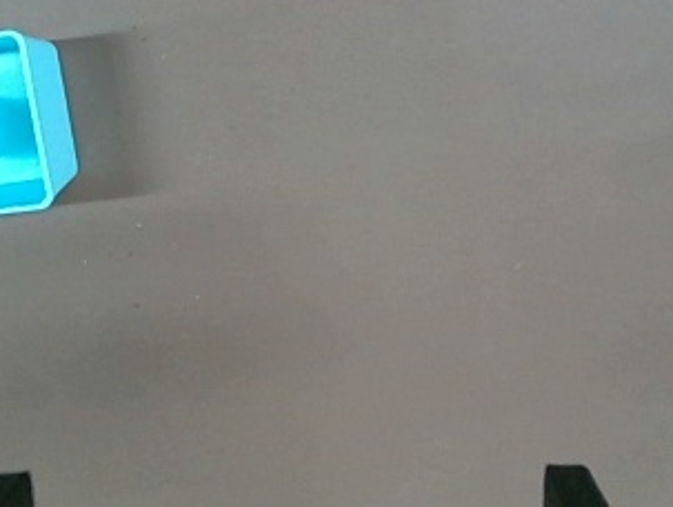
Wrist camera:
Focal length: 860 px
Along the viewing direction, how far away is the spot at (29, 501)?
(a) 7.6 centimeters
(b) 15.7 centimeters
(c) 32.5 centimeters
(b)
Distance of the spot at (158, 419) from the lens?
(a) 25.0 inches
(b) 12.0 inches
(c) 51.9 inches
(a)
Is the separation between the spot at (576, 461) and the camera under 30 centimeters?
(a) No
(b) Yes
(a)
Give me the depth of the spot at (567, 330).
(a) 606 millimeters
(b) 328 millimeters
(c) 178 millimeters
(a)
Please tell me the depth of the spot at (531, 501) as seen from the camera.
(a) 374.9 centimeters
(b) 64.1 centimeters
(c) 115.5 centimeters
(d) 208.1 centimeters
(b)
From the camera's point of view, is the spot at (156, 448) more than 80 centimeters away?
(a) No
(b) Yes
(a)
